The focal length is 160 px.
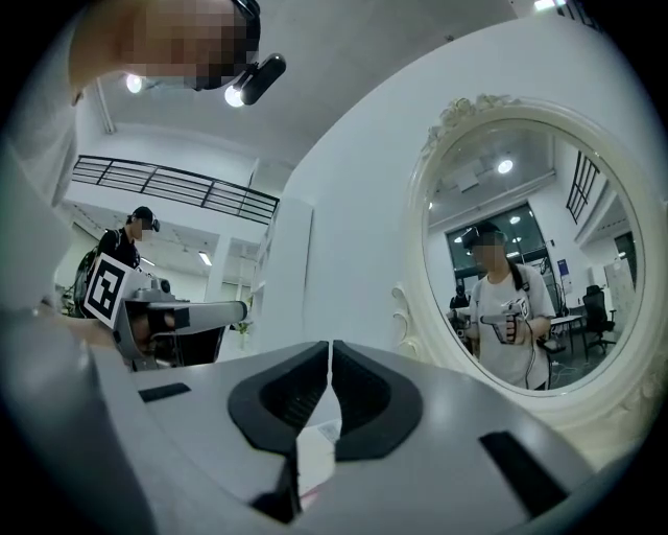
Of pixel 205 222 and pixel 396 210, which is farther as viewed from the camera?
pixel 205 222

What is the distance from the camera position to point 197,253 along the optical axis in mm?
3376

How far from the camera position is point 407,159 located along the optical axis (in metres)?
0.437

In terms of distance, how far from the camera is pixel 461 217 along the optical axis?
1.010 feet

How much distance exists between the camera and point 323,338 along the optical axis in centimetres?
67.6

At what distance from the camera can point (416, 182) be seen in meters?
0.364

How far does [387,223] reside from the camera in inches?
19.20

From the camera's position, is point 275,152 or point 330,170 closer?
point 330,170

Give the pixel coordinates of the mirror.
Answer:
[522, 272]

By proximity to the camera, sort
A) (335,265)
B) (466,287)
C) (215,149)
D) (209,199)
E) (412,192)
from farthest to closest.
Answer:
(215,149)
(209,199)
(335,265)
(412,192)
(466,287)

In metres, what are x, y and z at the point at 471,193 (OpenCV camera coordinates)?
(0.325, -0.168, 0.290)

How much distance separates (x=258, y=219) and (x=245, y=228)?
47.4 centimetres

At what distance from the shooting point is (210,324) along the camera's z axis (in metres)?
0.131

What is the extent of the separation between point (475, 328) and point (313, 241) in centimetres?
92.3

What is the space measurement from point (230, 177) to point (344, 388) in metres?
4.803

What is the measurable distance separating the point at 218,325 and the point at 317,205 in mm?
1098

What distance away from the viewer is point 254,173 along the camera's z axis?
3.694 metres

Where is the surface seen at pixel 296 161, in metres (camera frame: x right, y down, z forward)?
(-1.164, -3.093, 4.211)
